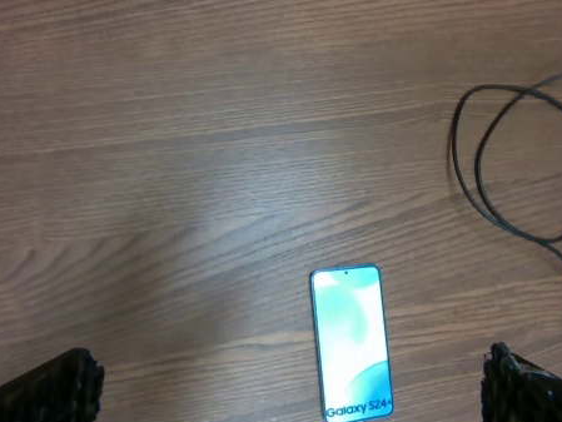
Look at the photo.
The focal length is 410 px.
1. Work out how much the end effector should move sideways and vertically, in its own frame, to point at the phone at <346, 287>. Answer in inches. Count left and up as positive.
-2.1, -6.8
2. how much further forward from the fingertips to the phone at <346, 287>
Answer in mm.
282
